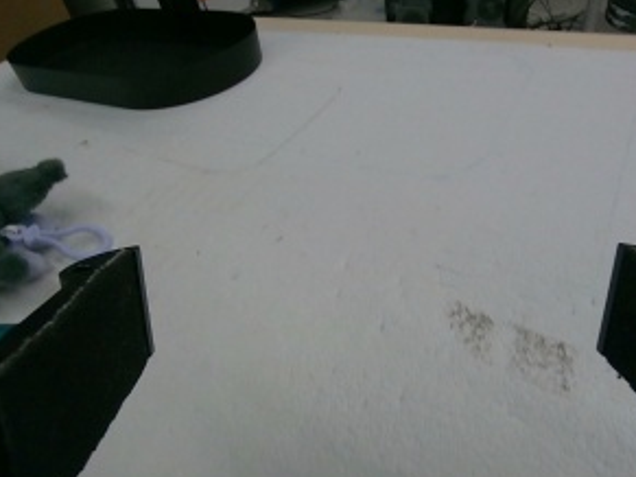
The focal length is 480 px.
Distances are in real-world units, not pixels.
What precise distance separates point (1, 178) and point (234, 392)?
0.191m

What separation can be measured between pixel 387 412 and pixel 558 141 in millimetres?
201

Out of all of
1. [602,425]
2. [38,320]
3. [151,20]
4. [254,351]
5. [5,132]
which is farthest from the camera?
[151,20]

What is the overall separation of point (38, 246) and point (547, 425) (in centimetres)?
26.0

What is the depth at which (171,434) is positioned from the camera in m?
0.178

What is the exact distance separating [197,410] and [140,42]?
494 mm

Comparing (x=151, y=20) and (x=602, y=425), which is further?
(x=151, y=20)

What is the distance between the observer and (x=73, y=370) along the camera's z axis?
0.068 meters

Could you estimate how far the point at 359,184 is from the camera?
0.277 metres

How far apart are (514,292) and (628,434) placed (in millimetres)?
67

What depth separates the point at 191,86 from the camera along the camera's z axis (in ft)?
1.289

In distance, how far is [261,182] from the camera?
29.6 cm

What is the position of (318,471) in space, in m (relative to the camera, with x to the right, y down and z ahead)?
(0.000, 0.079, 0.159)

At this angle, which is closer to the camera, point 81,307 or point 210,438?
point 81,307

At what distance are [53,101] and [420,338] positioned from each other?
17.04 inches

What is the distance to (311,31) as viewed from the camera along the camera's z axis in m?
0.489

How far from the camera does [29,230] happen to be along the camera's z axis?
10.17 inches

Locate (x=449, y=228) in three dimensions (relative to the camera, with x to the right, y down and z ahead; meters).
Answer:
(0.066, -0.005, 0.238)

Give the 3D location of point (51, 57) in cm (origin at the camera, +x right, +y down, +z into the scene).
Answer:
(-31.0, -21.0, 55.3)

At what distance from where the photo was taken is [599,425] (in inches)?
6.12

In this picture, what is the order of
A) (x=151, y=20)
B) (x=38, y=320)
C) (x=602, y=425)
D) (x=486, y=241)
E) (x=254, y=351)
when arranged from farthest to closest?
1. (x=151, y=20)
2. (x=486, y=241)
3. (x=254, y=351)
4. (x=602, y=425)
5. (x=38, y=320)

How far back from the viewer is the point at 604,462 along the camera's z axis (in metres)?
0.147

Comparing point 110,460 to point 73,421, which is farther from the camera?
point 110,460
